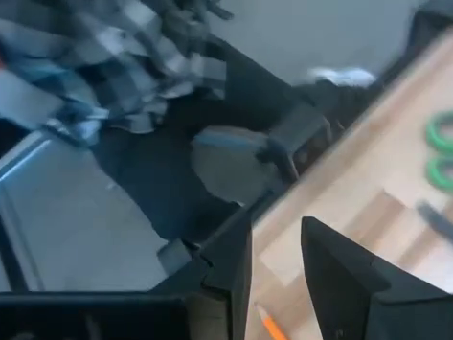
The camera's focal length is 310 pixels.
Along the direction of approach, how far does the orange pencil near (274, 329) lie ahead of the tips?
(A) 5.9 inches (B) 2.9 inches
B
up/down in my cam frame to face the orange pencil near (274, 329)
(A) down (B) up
A
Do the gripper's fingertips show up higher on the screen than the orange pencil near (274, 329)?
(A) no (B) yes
B
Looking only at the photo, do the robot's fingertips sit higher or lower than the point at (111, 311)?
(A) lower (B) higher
B
